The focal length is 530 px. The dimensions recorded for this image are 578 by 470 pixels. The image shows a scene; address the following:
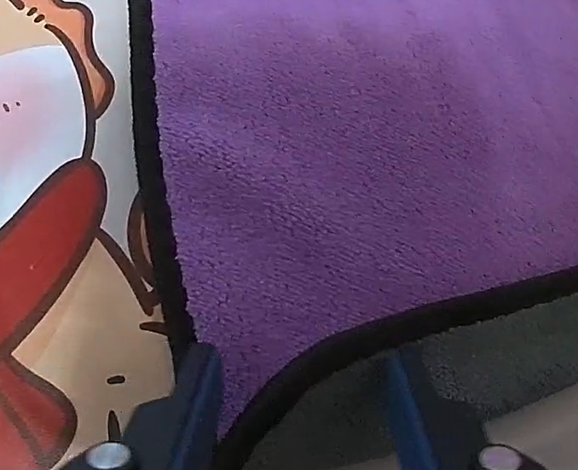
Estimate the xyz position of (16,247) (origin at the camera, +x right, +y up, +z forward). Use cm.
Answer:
(-7.9, -0.4, 13.7)

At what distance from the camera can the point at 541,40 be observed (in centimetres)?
18.8

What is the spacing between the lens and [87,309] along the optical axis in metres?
0.137

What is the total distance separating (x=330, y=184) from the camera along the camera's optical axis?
0.154 meters

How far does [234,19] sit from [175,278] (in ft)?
0.285

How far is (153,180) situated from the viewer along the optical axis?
144 mm

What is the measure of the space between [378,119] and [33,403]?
0.441 feet

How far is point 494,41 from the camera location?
0.182 meters

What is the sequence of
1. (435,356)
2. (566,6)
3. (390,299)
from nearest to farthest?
1. (435,356)
2. (390,299)
3. (566,6)

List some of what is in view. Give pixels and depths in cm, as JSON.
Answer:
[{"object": "purple towel", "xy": [384, 58], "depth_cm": 16.9}]

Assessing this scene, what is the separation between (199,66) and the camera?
0.511 feet

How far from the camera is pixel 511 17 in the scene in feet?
0.615

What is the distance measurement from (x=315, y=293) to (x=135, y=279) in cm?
5.0

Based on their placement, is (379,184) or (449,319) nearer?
(449,319)

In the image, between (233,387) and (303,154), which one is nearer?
(233,387)

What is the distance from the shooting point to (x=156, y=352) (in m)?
0.138

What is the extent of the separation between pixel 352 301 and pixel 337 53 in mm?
81

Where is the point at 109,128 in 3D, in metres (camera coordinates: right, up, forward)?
(-0.055, 0.032, 0.151)
